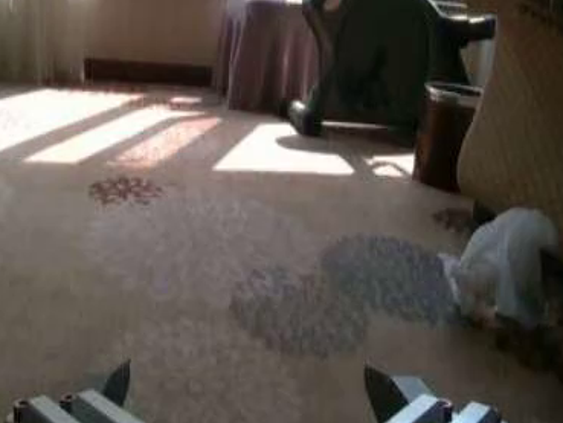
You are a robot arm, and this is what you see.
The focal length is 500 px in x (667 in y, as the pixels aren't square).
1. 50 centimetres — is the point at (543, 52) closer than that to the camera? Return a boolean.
false
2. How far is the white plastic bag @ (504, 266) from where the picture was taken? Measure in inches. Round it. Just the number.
40
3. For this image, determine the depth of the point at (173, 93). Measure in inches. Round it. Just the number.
104
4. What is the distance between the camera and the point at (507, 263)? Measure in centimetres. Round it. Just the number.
103
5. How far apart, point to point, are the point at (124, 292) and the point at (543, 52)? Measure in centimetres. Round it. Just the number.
111
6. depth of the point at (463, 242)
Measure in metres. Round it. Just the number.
1.40
